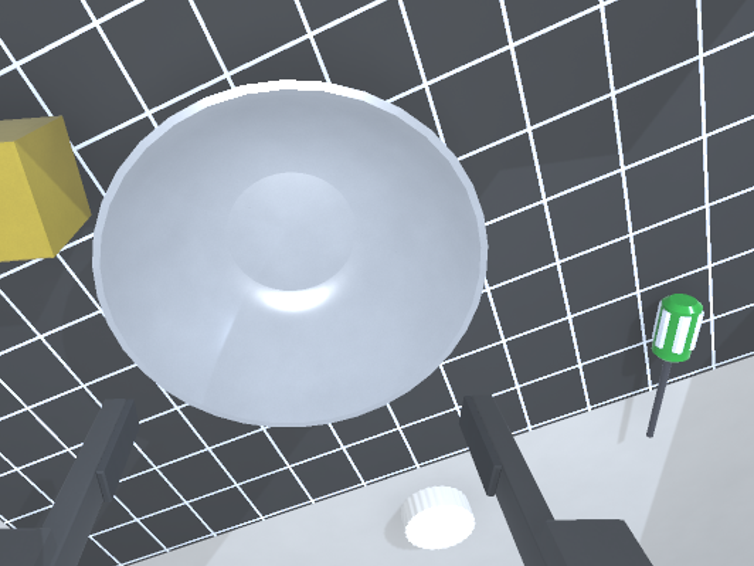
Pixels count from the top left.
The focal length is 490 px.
In gripper-forward terms, how far away is the cap from the tips? Answer in a sentence.
The along-axis distance from the fingertips to the cap works out to 11.7 centimetres.
In gripper-forward terms, how far away is the screwdriver from the tips? Answer in a sentence.
The along-axis distance from the fingertips to the screwdriver works out to 11.6 centimetres.
In gripper-forward terms, how far away is the bowl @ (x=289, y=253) from the tips? Answer in a sentence.
The along-axis distance from the fingertips to the bowl works out to 12.1 centimetres.
